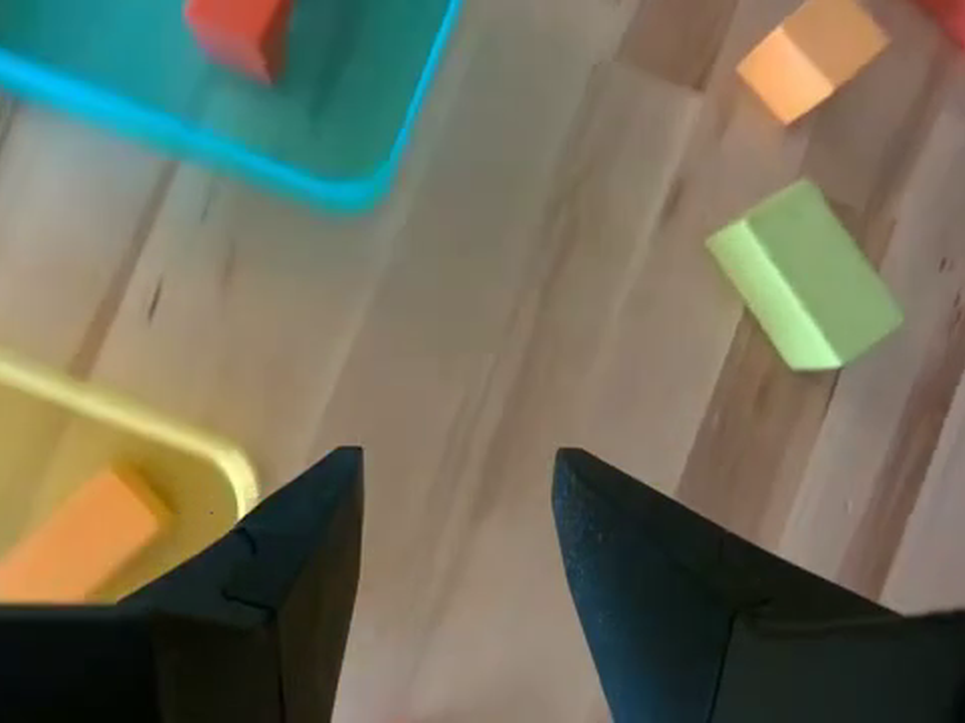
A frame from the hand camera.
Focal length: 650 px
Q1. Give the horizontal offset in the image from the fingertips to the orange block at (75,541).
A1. 12.7 centimeters left.

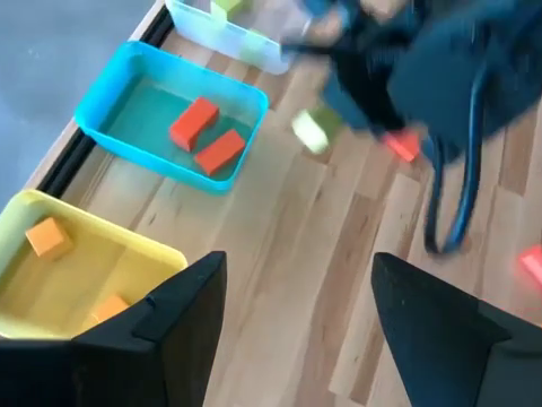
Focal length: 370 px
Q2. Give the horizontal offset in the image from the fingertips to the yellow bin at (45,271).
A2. 25.6 centimeters left.

